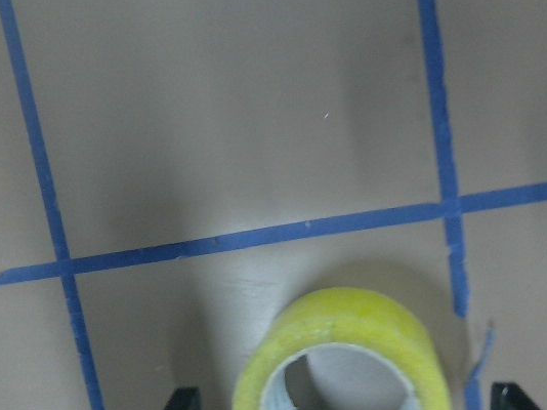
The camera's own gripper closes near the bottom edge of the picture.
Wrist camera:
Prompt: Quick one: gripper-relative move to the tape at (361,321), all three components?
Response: right 1.4 cm; up 0.3 cm; forward 7.6 cm

